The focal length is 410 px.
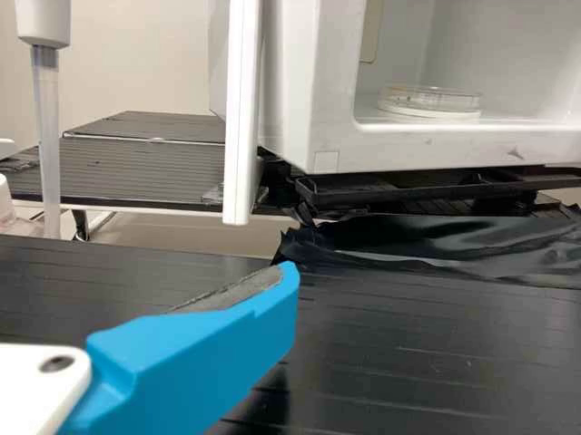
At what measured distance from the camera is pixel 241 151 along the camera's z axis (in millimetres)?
288

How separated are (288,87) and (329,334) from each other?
0.605 feet

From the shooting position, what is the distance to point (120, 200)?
335 mm

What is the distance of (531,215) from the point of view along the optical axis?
386 mm

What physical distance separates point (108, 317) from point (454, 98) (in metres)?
0.322

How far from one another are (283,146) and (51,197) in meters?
0.179

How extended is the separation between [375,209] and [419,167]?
51 mm

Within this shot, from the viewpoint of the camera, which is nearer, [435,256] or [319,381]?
[319,381]

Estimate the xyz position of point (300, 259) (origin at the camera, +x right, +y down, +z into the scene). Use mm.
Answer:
(7, 28, 265)

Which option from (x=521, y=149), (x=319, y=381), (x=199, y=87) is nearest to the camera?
(x=319, y=381)

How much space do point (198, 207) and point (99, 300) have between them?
140mm

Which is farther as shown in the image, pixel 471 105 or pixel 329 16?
pixel 471 105

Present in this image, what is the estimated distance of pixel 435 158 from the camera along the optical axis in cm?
31.7

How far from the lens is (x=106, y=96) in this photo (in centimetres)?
96.4

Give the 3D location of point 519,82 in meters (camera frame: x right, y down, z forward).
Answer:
(0.245, -0.143, 0.439)

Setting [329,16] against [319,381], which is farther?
[329,16]

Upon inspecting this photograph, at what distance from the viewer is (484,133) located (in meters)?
0.329

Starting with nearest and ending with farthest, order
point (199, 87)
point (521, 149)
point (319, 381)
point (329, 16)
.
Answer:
point (319, 381) < point (329, 16) < point (521, 149) < point (199, 87)

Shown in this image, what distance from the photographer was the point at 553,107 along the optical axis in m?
0.408

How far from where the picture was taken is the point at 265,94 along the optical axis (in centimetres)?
33.0

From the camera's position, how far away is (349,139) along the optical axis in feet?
0.942

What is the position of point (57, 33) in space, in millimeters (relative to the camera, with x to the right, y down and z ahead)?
(-153, -121, 269)

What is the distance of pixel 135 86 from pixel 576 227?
2.999ft
